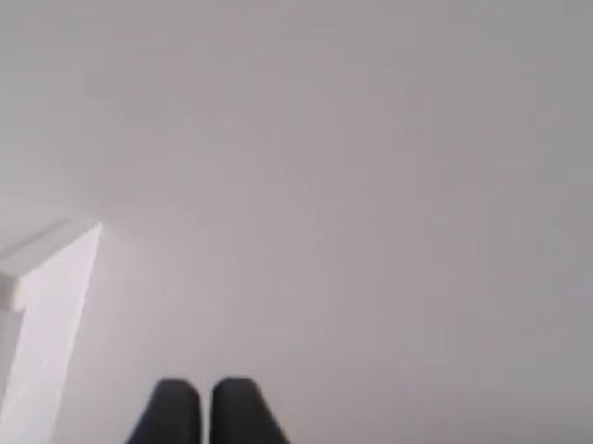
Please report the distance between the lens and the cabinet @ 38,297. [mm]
The camera is 469 millimetres from the cabinet @ 38,297.

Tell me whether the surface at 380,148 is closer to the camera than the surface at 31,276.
Nope

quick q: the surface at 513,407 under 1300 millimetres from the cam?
Yep

